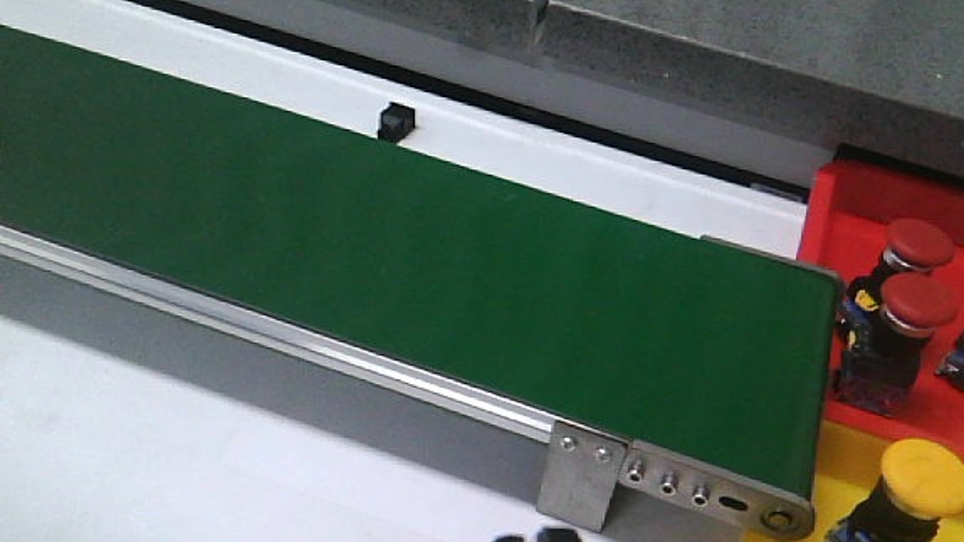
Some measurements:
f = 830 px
Prompt: Which side of the red button near (919,244) do I nudge, right or left, so it ends up farther from the middle of the image?
Response: Left

Prompt: Splitting the image down the middle and listing items per half, on which half's list, right or left, does the red button near (919,244) not appear?
Response: Left

